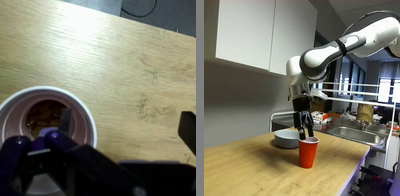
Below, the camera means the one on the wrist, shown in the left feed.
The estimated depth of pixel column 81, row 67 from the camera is 29.9 centimetres.
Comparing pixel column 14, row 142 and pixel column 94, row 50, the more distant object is pixel column 94, row 50.
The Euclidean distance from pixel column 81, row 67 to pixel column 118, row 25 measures 8.9 centimetres.
